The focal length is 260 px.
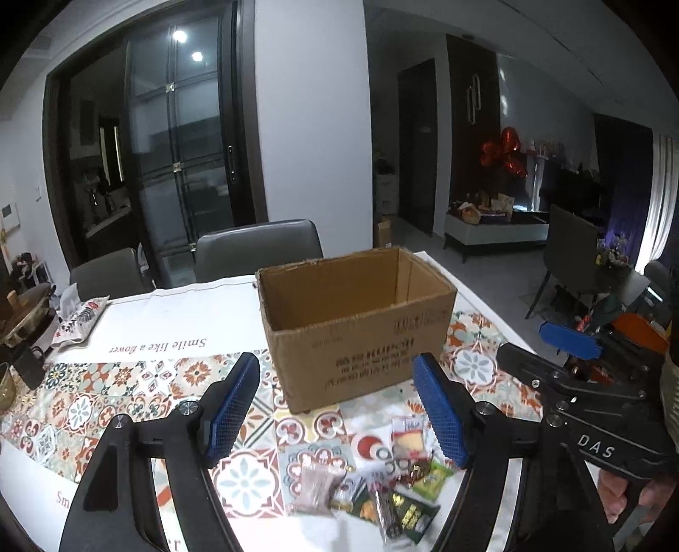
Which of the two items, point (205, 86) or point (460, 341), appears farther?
point (205, 86)

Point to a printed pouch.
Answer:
(81, 316)

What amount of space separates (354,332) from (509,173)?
2718 millimetres

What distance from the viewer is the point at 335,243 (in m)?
1.536

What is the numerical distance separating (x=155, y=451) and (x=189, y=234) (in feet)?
5.385

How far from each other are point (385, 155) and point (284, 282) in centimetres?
372.9

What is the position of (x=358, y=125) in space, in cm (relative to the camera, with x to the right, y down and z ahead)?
(11.9, -87.7, 120.0)

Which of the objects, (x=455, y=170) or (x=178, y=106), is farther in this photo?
(x=455, y=170)

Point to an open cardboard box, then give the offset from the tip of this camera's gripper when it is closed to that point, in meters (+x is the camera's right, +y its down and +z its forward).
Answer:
[357,322], offset (0.022, 0.000, 0.137)

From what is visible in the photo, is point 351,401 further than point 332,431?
Yes

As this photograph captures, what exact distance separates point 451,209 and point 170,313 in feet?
8.300

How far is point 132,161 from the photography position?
1.056m

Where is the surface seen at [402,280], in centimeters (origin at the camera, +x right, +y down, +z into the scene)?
(11.2, -1.4, 43.3)

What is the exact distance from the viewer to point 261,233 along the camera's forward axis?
718 millimetres

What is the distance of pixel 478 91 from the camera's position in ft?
5.485

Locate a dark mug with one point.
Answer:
(24,364)

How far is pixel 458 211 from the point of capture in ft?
7.311

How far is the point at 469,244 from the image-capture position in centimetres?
230.3

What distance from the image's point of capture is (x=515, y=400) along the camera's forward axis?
0.998 ft

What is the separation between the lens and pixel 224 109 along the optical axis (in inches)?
41.97
